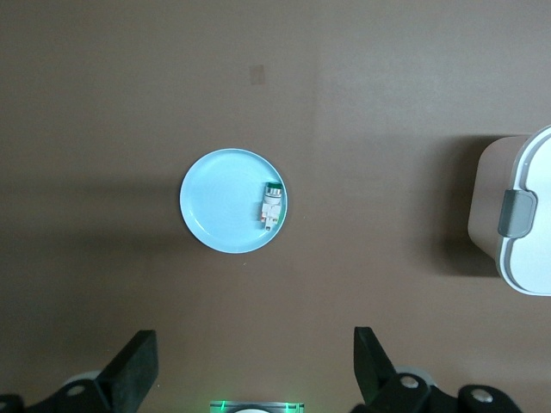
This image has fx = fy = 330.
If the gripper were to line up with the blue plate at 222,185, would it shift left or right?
Left
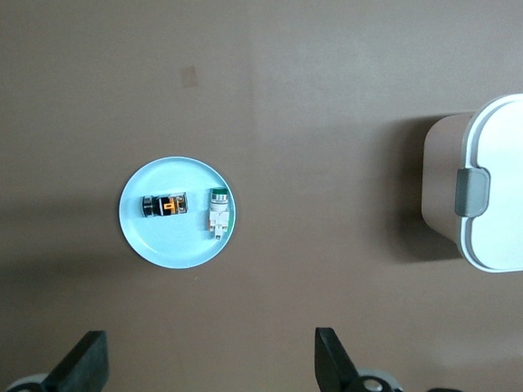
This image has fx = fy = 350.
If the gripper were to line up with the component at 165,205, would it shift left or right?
Left
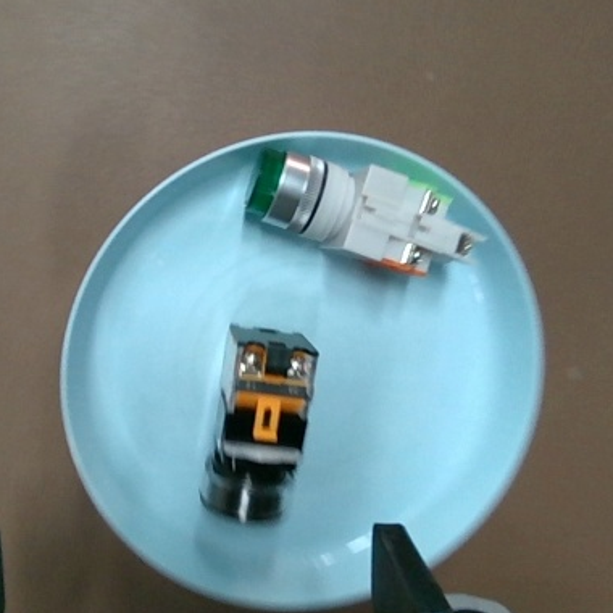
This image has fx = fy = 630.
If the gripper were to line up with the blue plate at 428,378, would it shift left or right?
Right
